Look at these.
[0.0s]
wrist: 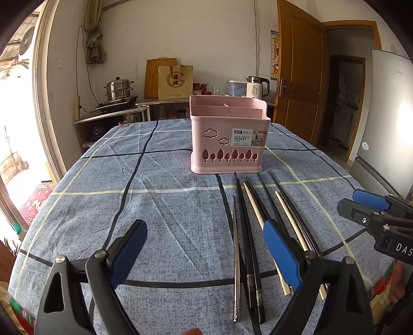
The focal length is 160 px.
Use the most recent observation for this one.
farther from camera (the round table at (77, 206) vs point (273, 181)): Point (273, 181).
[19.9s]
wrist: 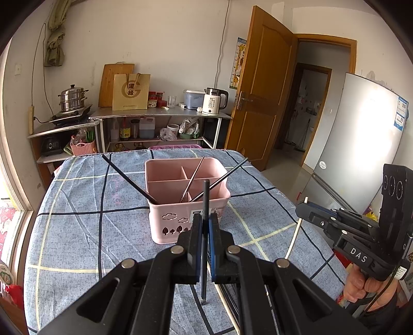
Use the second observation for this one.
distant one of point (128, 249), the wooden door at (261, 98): The wooden door at (261, 98).
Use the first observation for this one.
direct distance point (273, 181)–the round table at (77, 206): 362 mm.
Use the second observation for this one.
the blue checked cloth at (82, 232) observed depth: 257 mm.
